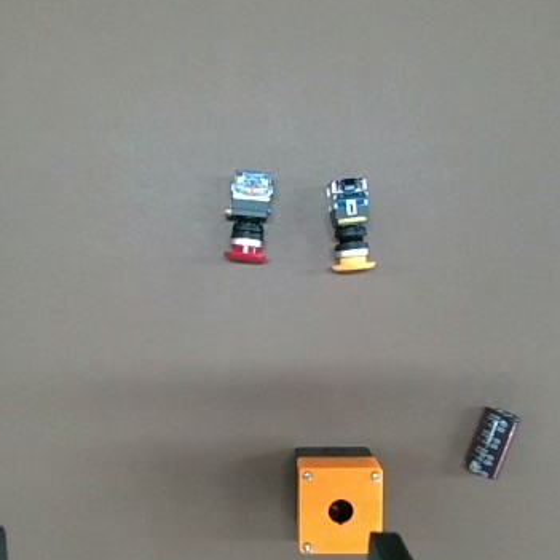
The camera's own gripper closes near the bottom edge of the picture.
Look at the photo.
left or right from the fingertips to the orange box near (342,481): right
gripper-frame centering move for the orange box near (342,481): 10.8 cm to the right, then 11.9 cm down
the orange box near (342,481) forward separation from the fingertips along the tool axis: 35.7 cm
